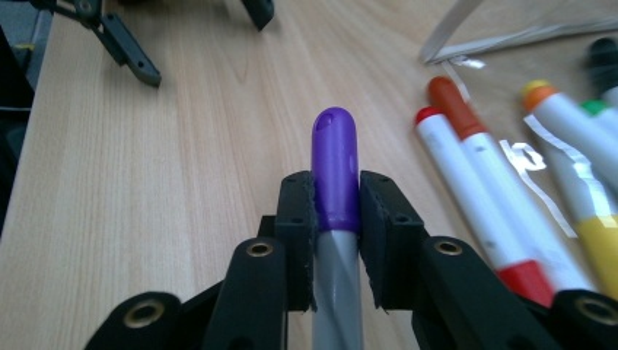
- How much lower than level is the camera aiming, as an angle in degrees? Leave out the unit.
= 58
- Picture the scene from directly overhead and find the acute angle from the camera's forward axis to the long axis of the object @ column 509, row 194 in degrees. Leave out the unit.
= 15
